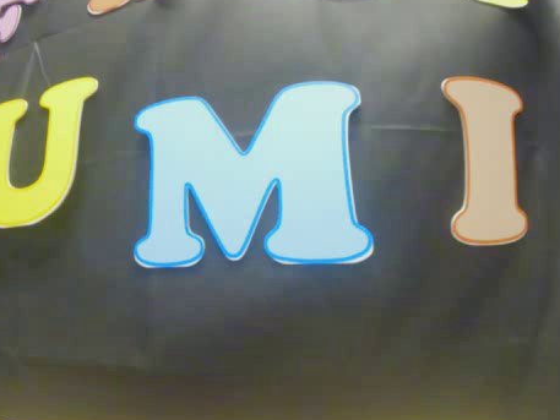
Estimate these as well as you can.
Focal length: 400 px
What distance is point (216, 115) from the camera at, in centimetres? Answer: It's about 58.9cm away.
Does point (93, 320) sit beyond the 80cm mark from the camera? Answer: no
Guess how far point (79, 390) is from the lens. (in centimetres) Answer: Looks like 53.7cm.
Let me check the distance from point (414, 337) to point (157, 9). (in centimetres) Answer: Close to 79.2cm.
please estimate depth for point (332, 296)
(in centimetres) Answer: Estimated at 54.5cm.
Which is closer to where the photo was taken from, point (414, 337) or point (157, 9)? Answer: Going with point (414, 337).
